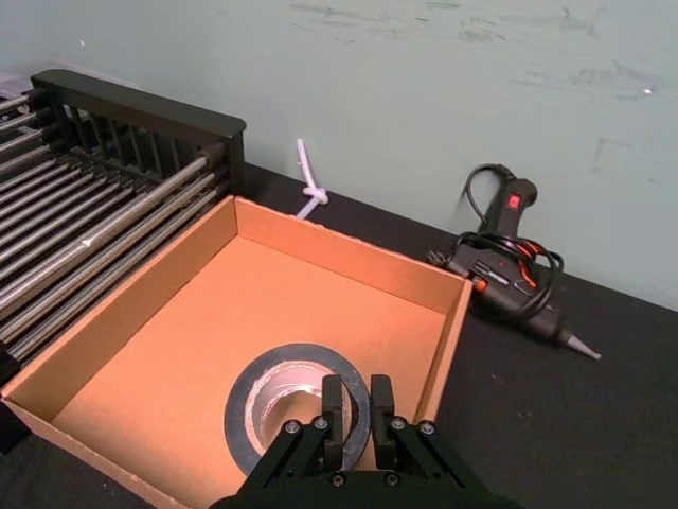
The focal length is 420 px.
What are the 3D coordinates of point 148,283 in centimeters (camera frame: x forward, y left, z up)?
(27.6, 12.8, -1.5)

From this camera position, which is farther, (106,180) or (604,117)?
(106,180)

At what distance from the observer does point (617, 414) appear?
0.265m

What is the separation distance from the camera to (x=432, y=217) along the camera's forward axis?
403 millimetres

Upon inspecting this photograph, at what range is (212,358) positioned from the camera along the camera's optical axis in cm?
27.0

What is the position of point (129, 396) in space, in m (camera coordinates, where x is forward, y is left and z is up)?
(0.247, 0.126, -0.081)

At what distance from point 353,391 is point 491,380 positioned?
0.446 feet

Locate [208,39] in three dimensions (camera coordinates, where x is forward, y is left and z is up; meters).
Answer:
(0.395, 0.127, 0.211)

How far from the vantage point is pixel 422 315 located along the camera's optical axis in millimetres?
313

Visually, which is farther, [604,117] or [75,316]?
[604,117]

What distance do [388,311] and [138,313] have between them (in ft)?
0.570

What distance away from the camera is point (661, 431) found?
0.259 metres

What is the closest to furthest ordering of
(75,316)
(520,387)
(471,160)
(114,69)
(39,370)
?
(39,370) → (75,316) → (520,387) → (471,160) → (114,69)

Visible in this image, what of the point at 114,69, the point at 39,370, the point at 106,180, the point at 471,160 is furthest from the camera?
the point at 114,69

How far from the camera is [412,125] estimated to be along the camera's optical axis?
0.357 metres

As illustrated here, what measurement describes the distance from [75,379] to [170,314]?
0.230 feet

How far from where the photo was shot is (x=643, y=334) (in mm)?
318

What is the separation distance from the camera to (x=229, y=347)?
0.278m

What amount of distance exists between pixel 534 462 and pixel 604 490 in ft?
0.125

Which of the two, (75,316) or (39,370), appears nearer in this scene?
(39,370)

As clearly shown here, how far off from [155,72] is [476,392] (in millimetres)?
449

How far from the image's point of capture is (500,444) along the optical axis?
24.4 cm

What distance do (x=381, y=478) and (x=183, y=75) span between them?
17.49 inches
